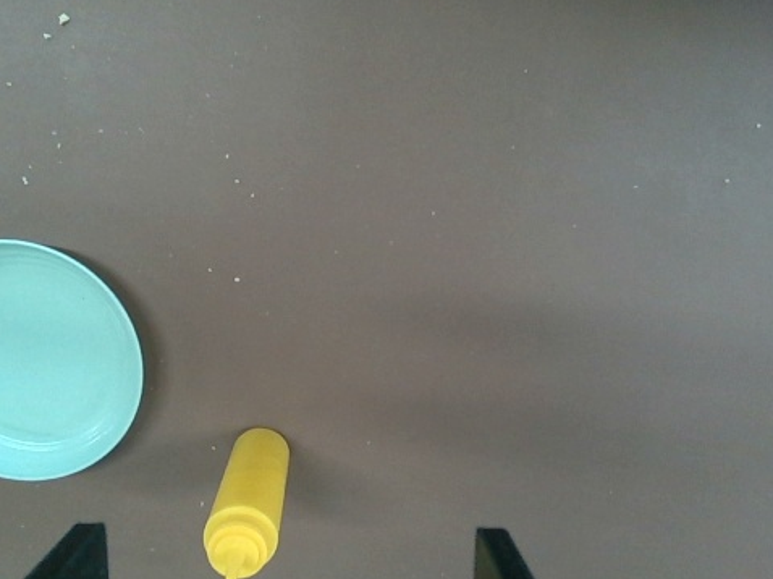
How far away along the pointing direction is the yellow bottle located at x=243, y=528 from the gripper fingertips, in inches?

Around 8.5 in forward.

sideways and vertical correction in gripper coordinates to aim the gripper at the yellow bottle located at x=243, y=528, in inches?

Go 1.8 in to the left and 3.9 in down.

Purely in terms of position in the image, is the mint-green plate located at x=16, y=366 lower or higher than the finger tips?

The mint-green plate located at x=16, y=366 is higher in the image.

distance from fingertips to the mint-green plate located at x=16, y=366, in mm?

Around 430 mm, I'd say.

